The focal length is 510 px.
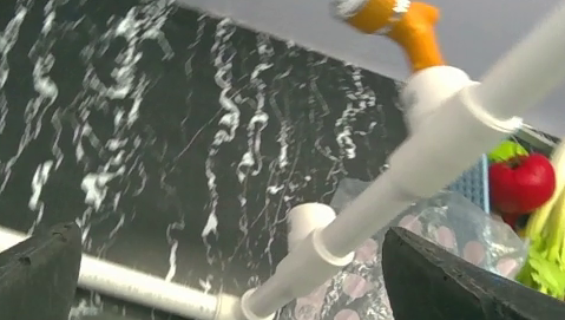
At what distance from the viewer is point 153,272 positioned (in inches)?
18.81

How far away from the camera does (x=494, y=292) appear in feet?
0.318

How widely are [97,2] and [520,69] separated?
22.89 inches

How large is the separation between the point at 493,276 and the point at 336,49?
29.06 inches

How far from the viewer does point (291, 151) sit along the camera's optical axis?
65.5cm

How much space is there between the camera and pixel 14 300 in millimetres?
101

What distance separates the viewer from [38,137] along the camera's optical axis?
0.508 m

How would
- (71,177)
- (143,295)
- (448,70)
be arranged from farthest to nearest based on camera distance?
(71,177) > (143,295) > (448,70)

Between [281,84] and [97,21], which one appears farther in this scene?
[281,84]

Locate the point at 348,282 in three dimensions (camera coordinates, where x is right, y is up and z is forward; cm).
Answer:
(6.6, -12.4, 52.0)

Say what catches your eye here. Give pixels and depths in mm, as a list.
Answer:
- orange fitting (389,7): 312 mm

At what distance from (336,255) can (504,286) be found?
0.257 metres

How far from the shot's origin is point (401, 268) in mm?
137

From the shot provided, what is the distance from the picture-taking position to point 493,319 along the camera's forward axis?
0.293 ft

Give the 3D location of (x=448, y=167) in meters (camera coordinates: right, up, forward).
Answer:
(0.086, -0.004, 0.276)

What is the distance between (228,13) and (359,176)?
31.1 cm

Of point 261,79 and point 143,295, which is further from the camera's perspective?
point 261,79

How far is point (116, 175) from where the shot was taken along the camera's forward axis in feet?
1.718
